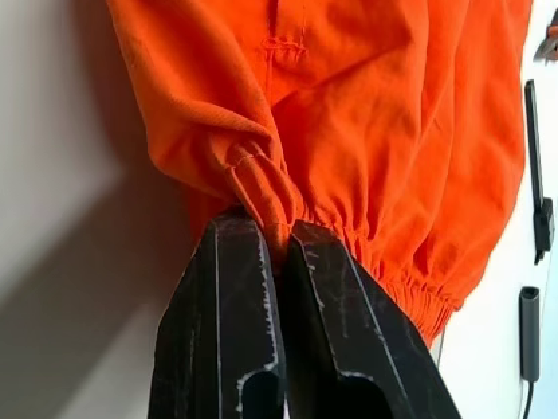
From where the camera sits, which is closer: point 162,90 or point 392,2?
point 162,90

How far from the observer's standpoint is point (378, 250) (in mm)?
123

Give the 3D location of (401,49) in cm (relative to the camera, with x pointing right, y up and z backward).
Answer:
(2.8, 3.7, -12.5)

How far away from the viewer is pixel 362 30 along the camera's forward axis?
123 mm

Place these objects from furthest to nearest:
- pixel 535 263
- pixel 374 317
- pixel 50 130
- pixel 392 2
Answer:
pixel 535 263 → pixel 392 2 → pixel 50 130 → pixel 374 317

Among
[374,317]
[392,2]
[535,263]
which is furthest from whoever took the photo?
[535,263]

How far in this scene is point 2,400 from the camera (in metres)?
0.093

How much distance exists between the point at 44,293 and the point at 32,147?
2.7cm

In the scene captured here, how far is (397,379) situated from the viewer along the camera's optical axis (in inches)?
2.42

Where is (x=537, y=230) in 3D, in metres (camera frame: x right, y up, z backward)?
(0.295, -0.023, -0.636)

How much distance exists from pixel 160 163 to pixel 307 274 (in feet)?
0.116

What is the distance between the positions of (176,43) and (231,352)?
2.06 inches

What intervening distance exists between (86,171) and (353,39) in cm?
6.7

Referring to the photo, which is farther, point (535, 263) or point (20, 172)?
point (535, 263)

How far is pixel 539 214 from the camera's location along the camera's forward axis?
63.8cm

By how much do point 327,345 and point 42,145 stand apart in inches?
2.43

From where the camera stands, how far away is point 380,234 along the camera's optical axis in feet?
0.397

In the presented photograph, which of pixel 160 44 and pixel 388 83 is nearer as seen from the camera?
pixel 160 44

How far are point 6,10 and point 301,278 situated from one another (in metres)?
0.064

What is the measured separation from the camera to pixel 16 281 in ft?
0.297

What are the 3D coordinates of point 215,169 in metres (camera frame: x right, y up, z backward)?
(-0.011, 0.007, -0.090)

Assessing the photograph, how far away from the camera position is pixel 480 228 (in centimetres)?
17.3

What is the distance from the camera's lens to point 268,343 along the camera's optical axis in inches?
2.45
